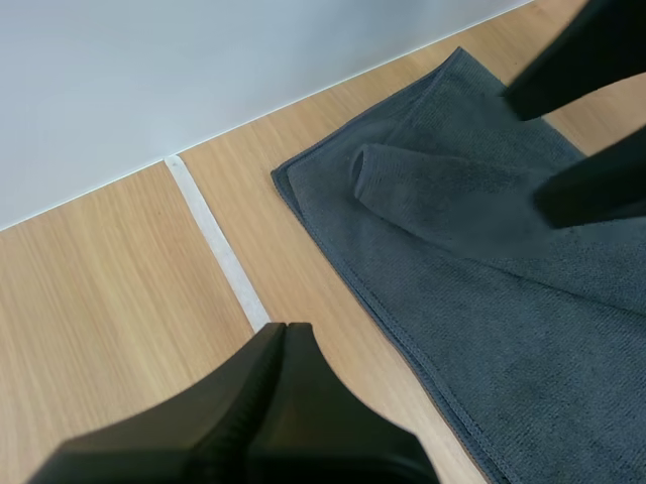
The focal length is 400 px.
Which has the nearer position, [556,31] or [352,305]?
[352,305]

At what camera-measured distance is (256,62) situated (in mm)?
235

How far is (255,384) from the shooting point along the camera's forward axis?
0.082 m

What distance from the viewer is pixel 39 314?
0.778 feet

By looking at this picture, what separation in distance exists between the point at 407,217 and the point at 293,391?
0.207 metres

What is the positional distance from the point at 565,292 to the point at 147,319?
0.884 ft

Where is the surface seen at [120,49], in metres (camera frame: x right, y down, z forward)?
(-0.095, -0.086, 0.179)

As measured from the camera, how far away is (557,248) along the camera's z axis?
0.881ft

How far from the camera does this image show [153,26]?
0.177m

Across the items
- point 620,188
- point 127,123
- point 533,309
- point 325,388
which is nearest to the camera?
point 325,388

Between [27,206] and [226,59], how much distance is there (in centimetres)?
15.5

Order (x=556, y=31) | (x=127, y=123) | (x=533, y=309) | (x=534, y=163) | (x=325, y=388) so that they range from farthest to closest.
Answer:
(x=556, y=31)
(x=534, y=163)
(x=533, y=309)
(x=127, y=123)
(x=325, y=388)

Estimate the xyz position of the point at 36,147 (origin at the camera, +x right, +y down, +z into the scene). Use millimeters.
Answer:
(-153, -47, 205)

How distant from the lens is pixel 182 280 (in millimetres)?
249

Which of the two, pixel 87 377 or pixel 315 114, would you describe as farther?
pixel 315 114

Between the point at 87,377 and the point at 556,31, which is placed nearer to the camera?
the point at 87,377

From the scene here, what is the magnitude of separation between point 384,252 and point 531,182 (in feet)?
0.404

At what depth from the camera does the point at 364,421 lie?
63 mm

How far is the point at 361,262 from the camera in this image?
0.260m

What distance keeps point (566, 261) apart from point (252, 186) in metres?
0.220

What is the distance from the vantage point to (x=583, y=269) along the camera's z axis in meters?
0.263

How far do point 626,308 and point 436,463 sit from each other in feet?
0.523

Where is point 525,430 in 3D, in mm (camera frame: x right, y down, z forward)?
(118, 116, 233)
